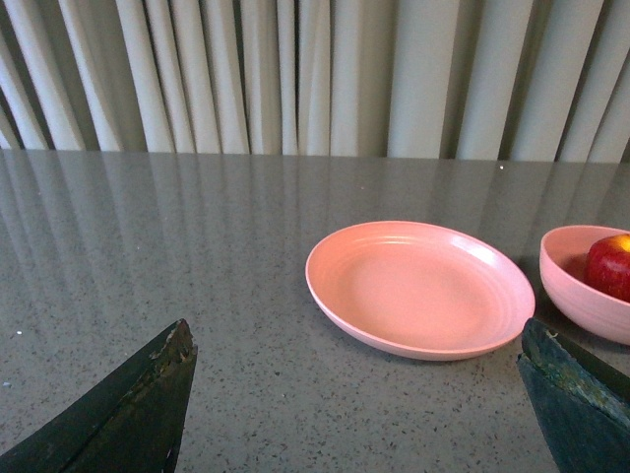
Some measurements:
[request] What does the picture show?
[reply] A pink plate and a pink bowl holding a red fruit sit on a dark gray table in front of a pale curtain, with dark gripper fingers at the bottom edges.
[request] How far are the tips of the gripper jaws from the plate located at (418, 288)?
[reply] 28.0 cm.
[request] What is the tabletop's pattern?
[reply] It is dark gray with small, lighter speckles.
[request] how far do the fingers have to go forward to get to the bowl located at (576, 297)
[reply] 15.2 cm.
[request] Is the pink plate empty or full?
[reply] Empty
